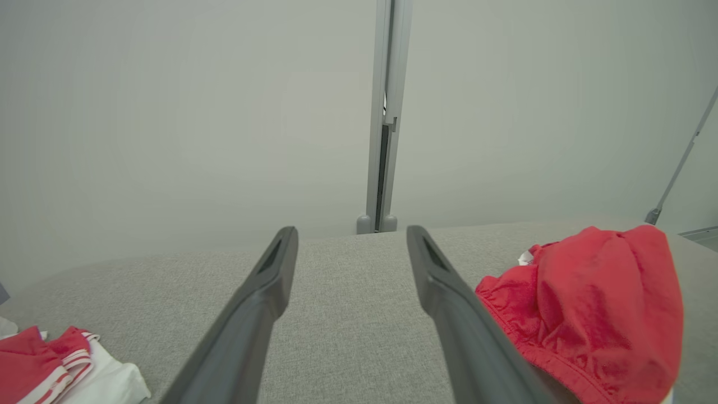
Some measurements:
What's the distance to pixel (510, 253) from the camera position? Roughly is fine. 16 inches
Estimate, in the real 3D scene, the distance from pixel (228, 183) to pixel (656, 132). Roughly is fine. 51 inches
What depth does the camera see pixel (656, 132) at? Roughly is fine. 33 inches
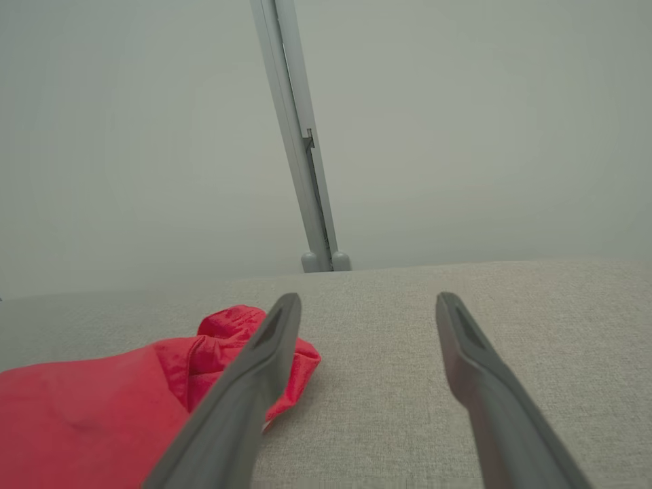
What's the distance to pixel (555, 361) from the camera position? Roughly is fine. 9 inches
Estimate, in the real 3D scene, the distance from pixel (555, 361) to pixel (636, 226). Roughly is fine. 23 inches
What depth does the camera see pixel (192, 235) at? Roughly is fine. 33 inches
